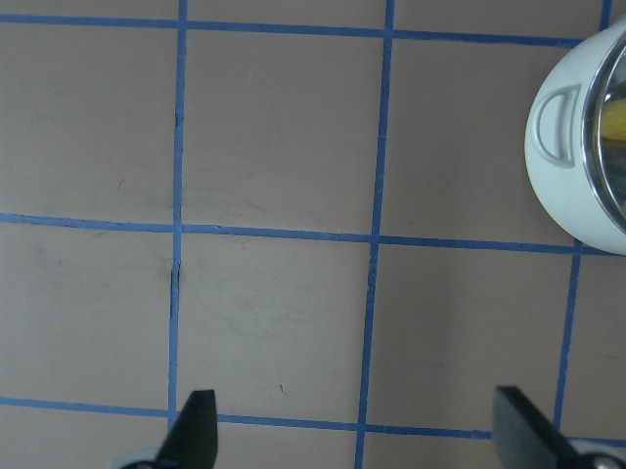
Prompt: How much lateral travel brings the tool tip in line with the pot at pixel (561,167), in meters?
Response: 0.217 meters right

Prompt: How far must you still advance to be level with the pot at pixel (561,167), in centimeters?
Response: 27.1 centimeters

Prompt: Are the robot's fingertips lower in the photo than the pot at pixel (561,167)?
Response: yes

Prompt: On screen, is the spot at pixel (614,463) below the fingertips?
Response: yes

